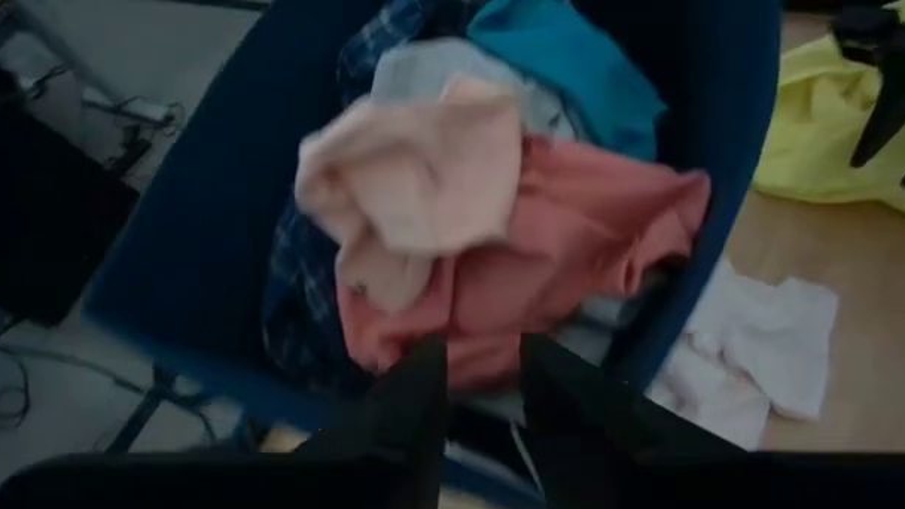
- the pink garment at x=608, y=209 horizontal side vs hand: Right
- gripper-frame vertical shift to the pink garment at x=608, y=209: Up: 0.003 metres
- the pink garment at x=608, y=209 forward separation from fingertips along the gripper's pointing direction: 0.141 metres
